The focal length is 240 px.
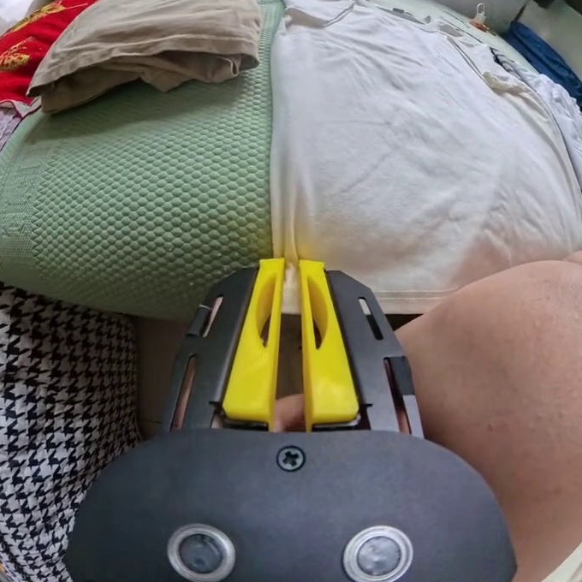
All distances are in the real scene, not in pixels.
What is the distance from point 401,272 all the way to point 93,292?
0.966ft

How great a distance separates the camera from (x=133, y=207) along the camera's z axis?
0.565 ft

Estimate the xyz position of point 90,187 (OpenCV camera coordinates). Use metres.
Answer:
(-0.189, -0.093, 0.165)

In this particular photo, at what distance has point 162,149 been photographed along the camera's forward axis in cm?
17.8

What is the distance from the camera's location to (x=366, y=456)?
49mm

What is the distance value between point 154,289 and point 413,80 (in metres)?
0.400

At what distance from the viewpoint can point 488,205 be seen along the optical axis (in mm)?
196

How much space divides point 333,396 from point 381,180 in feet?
0.623

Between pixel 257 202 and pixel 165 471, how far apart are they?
0.595ft

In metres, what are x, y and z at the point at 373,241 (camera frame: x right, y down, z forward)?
(0.068, -0.040, 0.187)

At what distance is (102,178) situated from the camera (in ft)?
0.551

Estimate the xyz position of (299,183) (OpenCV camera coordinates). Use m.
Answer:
(0.007, -0.087, 0.183)

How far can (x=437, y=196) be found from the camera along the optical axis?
0.194m

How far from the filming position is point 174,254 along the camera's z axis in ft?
0.606

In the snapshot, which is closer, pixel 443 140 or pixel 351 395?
pixel 351 395

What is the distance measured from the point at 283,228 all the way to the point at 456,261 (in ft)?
0.539

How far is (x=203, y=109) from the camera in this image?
192 mm

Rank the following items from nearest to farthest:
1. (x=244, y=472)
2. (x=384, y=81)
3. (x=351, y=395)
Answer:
(x=244, y=472) < (x=351, y=395) < (x=384, y=81)

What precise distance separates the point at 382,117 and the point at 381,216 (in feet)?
0.393

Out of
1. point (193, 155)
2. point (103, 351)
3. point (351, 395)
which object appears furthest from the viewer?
point (103, 351)

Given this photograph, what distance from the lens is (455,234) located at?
194mm

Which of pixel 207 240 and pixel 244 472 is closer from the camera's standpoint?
pixel 244 472

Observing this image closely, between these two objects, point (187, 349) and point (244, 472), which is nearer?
point (244, 472)
